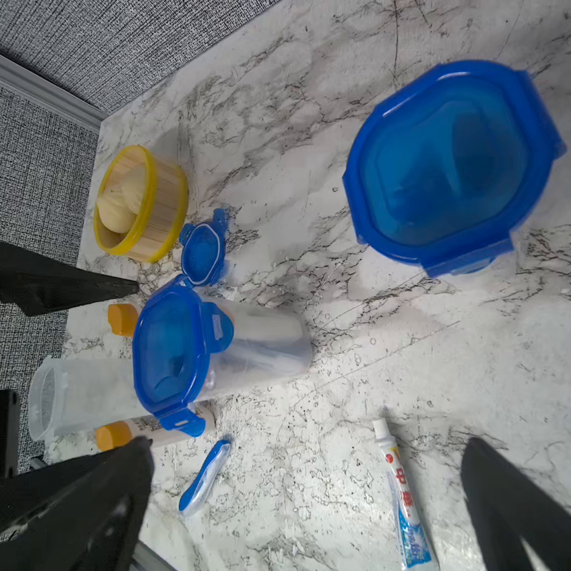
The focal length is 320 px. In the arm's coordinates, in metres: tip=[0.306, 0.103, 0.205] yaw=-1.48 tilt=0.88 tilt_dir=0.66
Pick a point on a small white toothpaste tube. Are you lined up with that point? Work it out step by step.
Small white toothpaste tube: at (410, 534)
Going straight down, the gripper lands at: (446, 400)
Gap right in the picture ≈ -0.029 m
Gap up in the picture ≈ -0.089 m
Picture right, in the arm's axes = (cos(yaw), sin(yaw)) = (cos(-1.48), sin(-1.48)) = (0.091, -0.996)
Picture up, in the arm's axes = (-sin(yaw), cos(yaw)) = (0.996, 0.091)
Move = gap right × picture right + gap up × picture up = -0.029 × (0.091, -0.996) + (-0.089) × (0.996, 0.091) = (-0.091, 0.021) m
New position = tip + move = (0.306, 0.103) + (-0.091, 0.021) = (0.215, 0.124) m
Distance to move = √((-0.091)² + 0.021²) = 0.093 m
Lined up (within 0.02 m)? 0.093 ≥ 0.02, so no
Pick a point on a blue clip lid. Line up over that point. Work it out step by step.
Blue clip lid: at (204, 236)
Going straight down, the gripper lands at: (446, 400)
Gap right in the picture ≈ -0.308 m
Gap up in the picture ≈ 0.189 m
Picture right, in the arm's axes = (cos(yaw), sin(yaw)) = (cos(-1.48), sin(-1.48)) = (0.091, -0.996)
Picture up, in the arm's axes = (-sin(yaw), cos(yaw)) = (0.996, 0.091)
Move = gap right × picture right + gap up × picture up = -0.308 × (0.091, -0.996) + 0.189 × (0.996, 0.091) = (0.160, 0.324) m
New position = tip + move = (0.306, 0.103) + (0.160, 0.324) = (0.466, 0.427) m
Distance to move = √(0.160² + 0.324²) = 0.361 m
Lined up before moving (within 0.02 m)? 0.361 ≥ 0.02, so no
